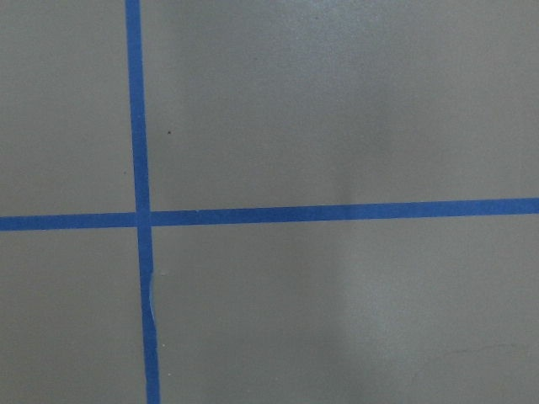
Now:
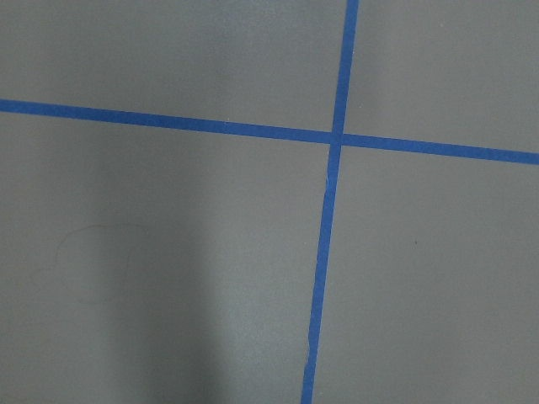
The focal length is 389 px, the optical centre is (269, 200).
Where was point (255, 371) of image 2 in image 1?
out of view
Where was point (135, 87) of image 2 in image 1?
[475, 166]
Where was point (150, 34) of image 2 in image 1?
[490, 97]
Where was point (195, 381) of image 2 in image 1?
out of view
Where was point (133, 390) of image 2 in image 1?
out of view
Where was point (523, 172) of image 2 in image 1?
out of view
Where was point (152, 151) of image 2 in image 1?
[503, 245]
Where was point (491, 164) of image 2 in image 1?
out of view
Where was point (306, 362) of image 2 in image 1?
out of view
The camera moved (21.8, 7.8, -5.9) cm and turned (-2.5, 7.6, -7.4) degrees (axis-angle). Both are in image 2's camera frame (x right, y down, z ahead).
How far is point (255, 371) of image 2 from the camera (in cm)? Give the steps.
In image 1: out of view, so can't triangulate
Depth by eye ≈ 36.5 cm
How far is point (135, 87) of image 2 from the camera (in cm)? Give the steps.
In image 1: (475, 166)
Lens distortion: small
With the camera's turn undone = (475, 166) rotated by (2.5, -7.6, 7.4) degrees = (417, 174)
Parallax in x = 417 - 135 = 282 px
Pixels from centre = 417 - 269 = 148 px
Depth = (focal length * move right - pixels from centre * move ahead) / parallax = (389 * 21.8 - 148 * (-5.9)) / 282 = (8480.2 - (-873.2)) / 282 = 9353.4 / 282 = 33.2 cm
